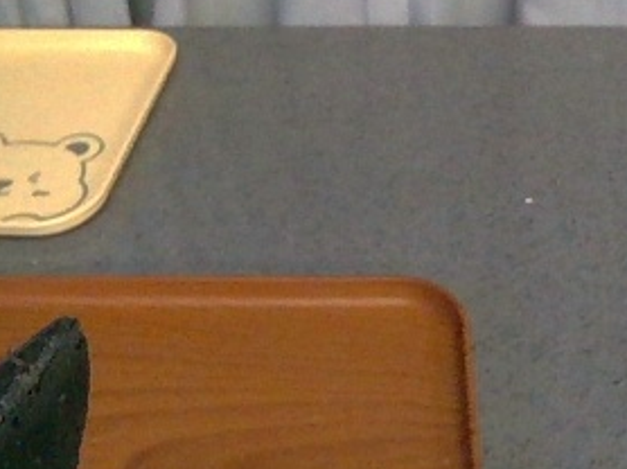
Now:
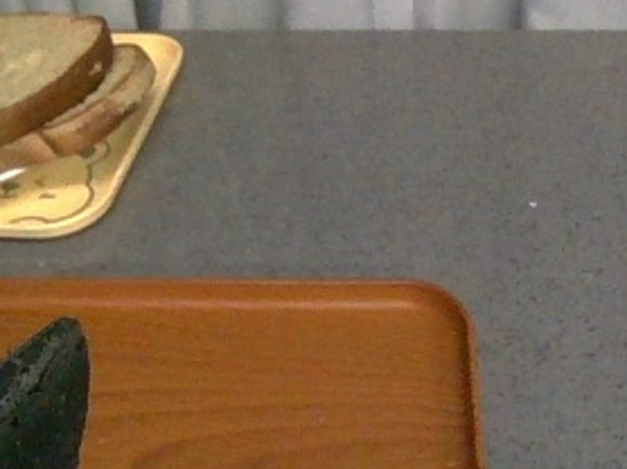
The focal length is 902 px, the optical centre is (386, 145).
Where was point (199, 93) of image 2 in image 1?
[193, 89]
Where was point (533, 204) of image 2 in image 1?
[529, 200]
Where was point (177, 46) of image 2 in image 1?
[170, 42]
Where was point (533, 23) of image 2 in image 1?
[529, 18]
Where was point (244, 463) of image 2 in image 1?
[239, 461]
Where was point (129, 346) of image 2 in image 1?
[123, 344]
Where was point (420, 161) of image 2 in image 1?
[415, 158]
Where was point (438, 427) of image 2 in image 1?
[434, 424]
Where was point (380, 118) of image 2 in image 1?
[375, 115]
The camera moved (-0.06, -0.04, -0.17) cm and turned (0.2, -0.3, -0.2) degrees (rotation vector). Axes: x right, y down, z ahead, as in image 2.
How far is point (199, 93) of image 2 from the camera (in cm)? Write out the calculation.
Match in image 1: (193, 89)
Lens distortion: small
With the camera's turn undone = (193, 89) rotated by (-0.2, 0.3, 0.2) degrees = (198, 92)
Shift in x = 198 - 199 = -1 px, too small to triangulate
Depth ≈ 62.7 cm
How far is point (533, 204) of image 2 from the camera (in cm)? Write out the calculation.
Match in image 1: (529, 200)
Lens distortion: small
With the camera's turn undone = (529, 200) rotated by (-0.2, 0.3, 0.2) degrees = (534, 204)
Shift in x = 534 - 533 = 1 px, too small to triangulate
Depth ≈ 51.4 cm
